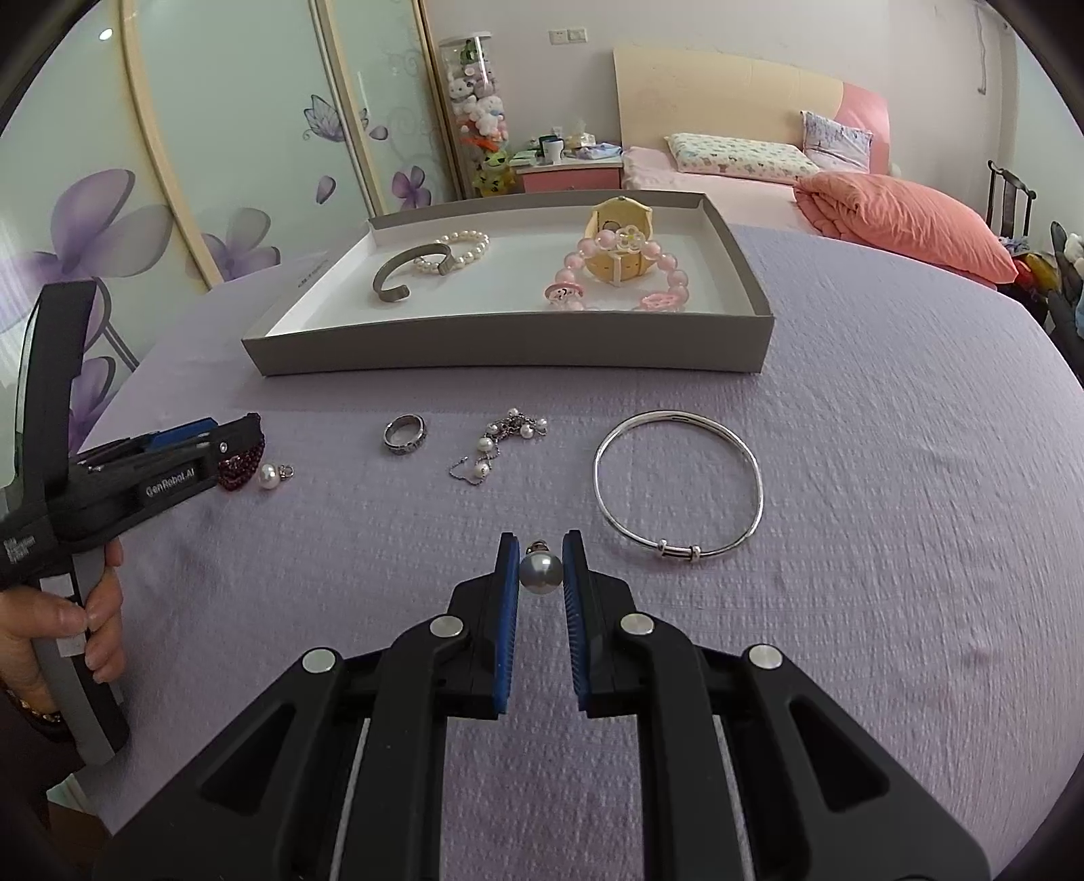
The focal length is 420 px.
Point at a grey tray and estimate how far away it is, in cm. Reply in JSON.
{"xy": [508, 353], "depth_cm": 20.9}
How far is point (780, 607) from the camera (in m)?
0.121
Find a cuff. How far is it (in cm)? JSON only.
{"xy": [406, 275], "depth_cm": 31.4}
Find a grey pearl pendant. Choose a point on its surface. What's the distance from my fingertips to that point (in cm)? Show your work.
Where the fingertips would meet: pixel (544, 555), depth ~ 12.9 cm
Grey pearl pendant: pixel (540, 573), depth ~ 11.6 cm
Forward = object depth - fingertip depth = 11.6 - 12.9 = -1.3 cm
Right of the fingertips ~ -0.1 cm
Down from the fingertips ~ 0.2 cm
Distance = sqrt(forward**2 + right**2 + down**2) = sqrt((-1.3)**2 + (-0.1)**2 + 0.2**2) = 1.3 cm
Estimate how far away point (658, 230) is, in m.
0.313
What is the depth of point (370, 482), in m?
0.181
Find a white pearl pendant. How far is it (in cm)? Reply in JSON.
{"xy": [271, 476], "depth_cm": 18.2}
